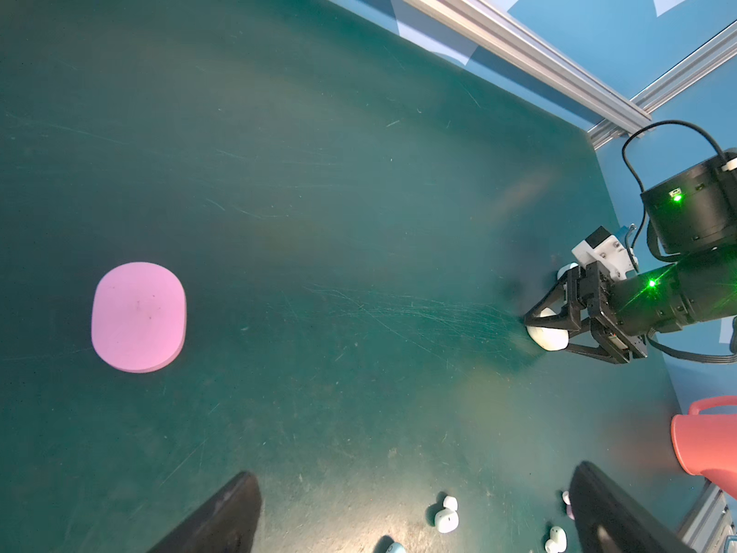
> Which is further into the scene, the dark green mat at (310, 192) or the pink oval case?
dark green mat
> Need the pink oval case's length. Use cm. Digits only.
5.9
